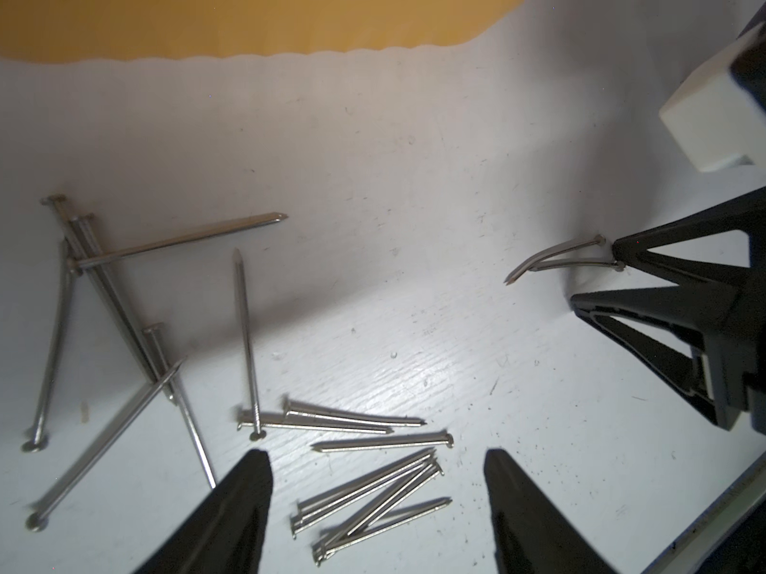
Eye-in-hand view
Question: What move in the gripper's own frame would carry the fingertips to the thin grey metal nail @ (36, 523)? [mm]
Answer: Left: 126mm, down: 39mm, forward: 5mm

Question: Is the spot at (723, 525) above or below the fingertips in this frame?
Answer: Below

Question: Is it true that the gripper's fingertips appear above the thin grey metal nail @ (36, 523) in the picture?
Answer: Yes

